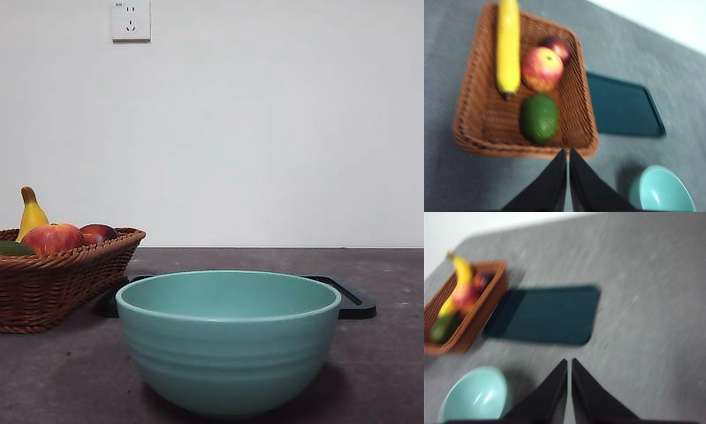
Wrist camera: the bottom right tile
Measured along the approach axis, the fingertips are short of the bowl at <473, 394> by 182 millimetres.
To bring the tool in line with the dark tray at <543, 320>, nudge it left.
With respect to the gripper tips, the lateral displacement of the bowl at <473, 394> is 173 millimetres to the left.
